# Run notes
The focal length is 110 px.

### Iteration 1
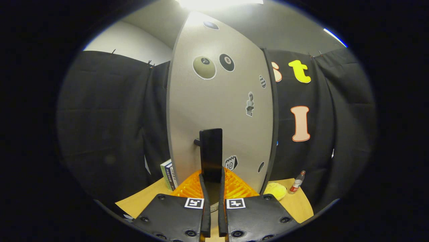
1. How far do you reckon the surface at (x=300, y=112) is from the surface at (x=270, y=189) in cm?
Roughly 61.4 centimetres.

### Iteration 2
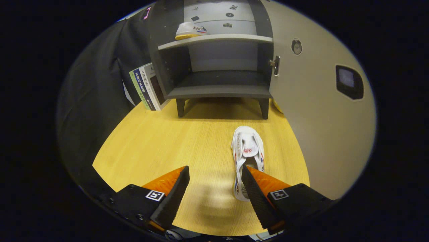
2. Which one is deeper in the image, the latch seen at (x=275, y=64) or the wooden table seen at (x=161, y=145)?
The wooden table.
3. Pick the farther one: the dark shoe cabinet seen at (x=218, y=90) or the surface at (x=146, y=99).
The surface at (x=146, y=99).
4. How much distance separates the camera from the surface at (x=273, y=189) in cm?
Roughly 7.9 centimetres.
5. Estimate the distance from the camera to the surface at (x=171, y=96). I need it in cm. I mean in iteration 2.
Roughly 32.7 centimetres.
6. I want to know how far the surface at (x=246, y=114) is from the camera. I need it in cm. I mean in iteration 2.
Roughly 41.8 centimetres.

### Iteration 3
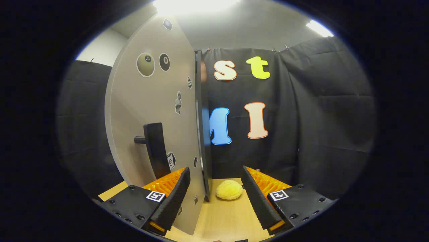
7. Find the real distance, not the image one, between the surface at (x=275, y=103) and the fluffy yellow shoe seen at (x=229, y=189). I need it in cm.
Roughly 72.2 centimetres.
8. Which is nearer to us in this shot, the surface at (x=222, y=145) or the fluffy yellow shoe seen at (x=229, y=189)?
The fluffy yellow shoe seen at (x=229, y=189).
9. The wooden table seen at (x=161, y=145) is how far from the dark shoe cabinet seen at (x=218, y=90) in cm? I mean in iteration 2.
Roughly 28.5 centimetres.
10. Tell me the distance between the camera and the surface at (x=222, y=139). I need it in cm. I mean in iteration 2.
Roughly 34.3 centimetres.
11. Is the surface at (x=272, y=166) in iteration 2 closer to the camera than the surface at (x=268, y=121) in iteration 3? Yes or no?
Yes.
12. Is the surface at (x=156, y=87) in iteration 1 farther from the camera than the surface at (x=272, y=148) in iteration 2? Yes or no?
Yes.
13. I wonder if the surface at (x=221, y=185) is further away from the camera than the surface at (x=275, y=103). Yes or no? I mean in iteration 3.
No.
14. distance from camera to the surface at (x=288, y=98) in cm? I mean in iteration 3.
Roughly 67.1 centimetres.
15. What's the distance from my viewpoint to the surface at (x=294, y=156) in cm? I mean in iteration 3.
Roughly 67.7 centimetres.
